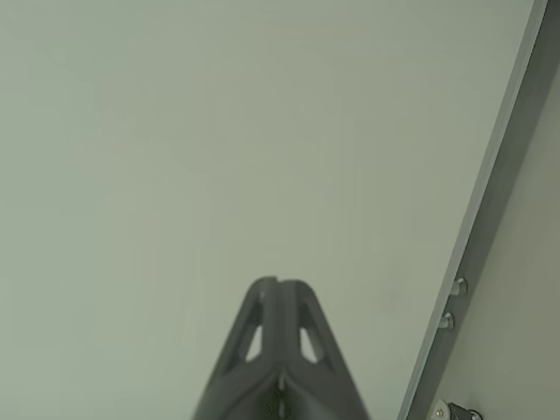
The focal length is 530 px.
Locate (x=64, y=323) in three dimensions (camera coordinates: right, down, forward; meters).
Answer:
(-0.376, 0.198, 0.894)

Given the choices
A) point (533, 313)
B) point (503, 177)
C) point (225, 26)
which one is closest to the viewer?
point (225, 26)

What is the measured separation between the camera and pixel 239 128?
30.09 inches

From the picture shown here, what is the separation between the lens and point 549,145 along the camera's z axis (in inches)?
31.10

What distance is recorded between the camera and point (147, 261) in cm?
85.4

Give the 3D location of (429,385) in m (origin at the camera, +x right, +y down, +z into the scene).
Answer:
(0.319, 0.372, 1.096)

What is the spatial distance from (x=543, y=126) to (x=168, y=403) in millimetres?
827

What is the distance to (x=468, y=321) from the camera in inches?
39.03

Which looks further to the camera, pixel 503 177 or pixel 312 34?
pixel 503 177

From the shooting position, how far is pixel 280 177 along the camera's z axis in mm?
808

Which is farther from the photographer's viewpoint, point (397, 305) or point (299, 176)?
point (397, 305)

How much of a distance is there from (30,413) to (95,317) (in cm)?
28.8

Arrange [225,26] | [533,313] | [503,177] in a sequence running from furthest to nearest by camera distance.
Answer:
[503,177] > [533,313] > [225,26]

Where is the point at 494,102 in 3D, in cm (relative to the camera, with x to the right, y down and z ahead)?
(31.1, -15.5, 78.4)

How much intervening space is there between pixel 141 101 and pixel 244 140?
154 mm

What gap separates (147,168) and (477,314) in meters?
0.640

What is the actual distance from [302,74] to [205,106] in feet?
0.465

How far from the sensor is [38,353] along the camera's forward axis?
3.020 ft

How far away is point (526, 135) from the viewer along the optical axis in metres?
0.845

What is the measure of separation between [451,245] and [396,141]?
22.6 cm

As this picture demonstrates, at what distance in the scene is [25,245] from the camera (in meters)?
0.815

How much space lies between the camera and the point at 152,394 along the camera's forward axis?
100.2cm
